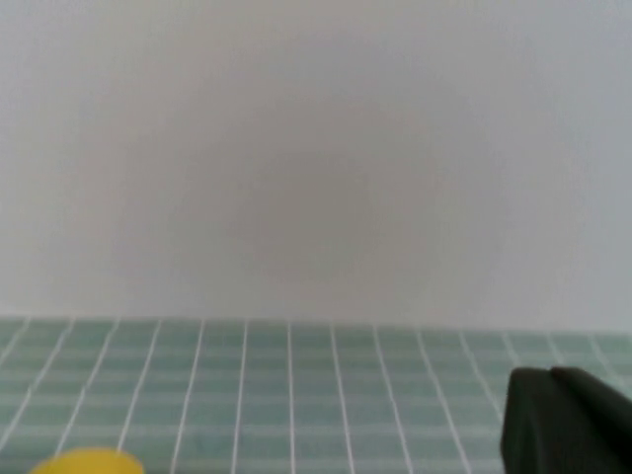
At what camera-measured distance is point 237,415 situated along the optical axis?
546 mm

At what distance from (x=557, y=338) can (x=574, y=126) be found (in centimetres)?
24.5

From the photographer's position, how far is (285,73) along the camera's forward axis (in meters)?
0.56

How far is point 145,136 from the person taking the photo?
1.912 feet

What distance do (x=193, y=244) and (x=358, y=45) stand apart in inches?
10.47

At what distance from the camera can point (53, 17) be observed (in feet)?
1.75

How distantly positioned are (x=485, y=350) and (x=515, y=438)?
1.902ft

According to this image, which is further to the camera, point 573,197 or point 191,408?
point 573,197

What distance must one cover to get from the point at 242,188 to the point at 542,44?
1.028 feet

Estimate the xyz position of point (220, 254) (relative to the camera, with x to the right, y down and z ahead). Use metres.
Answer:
(-0.095, 0.011, 0.646)

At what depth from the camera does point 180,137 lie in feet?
1.92

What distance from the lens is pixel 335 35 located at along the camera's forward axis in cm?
54.2

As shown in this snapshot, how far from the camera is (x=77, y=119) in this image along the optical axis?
575 mm

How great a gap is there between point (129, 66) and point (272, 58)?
0.13 meters

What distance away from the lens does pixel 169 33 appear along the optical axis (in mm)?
540

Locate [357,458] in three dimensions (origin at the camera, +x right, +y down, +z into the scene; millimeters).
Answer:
(42, 181, 506)

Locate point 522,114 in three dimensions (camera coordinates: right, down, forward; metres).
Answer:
(0.206, -0.125, 0.576)

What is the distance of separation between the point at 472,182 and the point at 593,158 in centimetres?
11.9

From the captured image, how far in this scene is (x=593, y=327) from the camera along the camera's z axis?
2.290 feet

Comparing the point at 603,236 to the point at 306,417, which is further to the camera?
the point at 603,236

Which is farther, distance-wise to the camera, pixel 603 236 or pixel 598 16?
pixel 603 236
